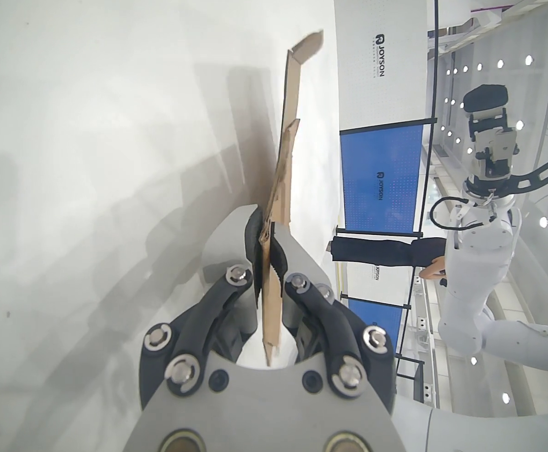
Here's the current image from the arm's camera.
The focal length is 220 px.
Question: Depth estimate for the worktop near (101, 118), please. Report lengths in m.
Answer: That's 0.080m.

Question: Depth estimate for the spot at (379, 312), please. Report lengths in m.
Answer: That's 3.710m.

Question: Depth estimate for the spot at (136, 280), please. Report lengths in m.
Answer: That's 0.098m.

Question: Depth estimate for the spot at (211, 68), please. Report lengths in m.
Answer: That's 0.132m.

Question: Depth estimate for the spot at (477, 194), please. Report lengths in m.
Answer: That's 0.357m.

